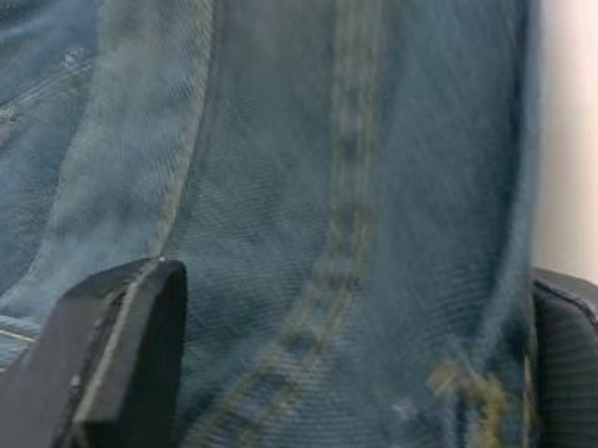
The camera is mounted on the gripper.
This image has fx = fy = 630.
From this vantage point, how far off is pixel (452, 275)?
8.2 centimetres.
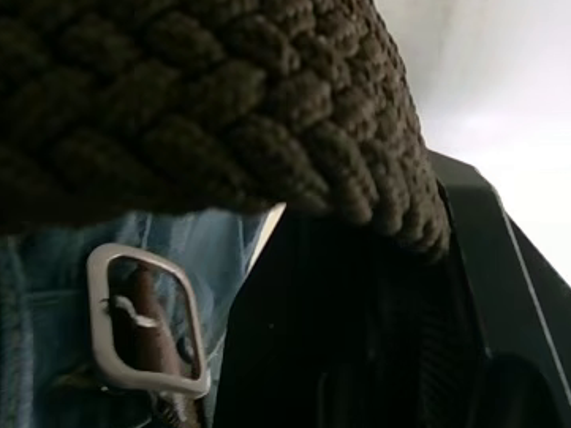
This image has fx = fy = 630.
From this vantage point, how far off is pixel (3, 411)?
13.7 centimetres.
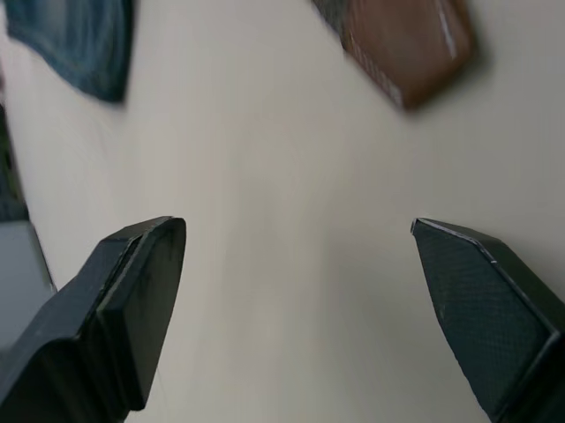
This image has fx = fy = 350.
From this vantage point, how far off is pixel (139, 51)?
22.1 centimetres.
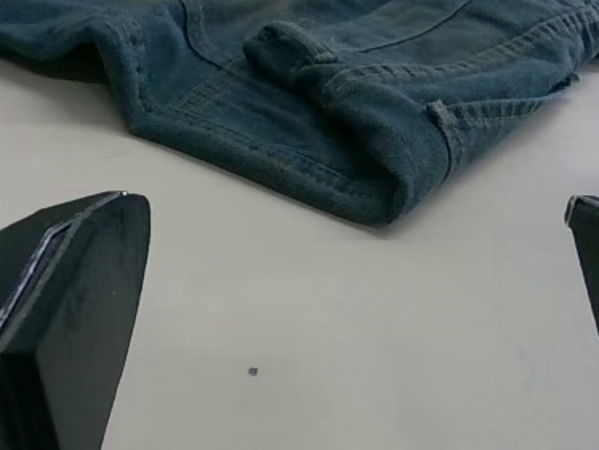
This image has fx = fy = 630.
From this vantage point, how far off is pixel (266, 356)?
18.6 centimetres.
